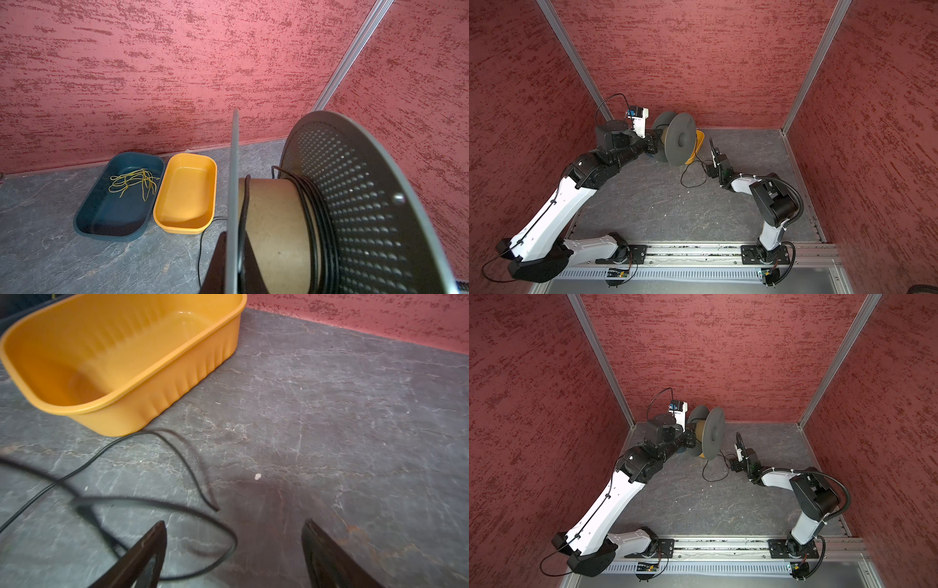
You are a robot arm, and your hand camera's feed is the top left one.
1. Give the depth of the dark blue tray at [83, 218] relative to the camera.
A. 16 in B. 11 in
A
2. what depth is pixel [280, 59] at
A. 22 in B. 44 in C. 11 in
A
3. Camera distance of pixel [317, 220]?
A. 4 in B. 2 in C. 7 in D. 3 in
A
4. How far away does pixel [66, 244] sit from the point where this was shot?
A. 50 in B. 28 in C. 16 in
C
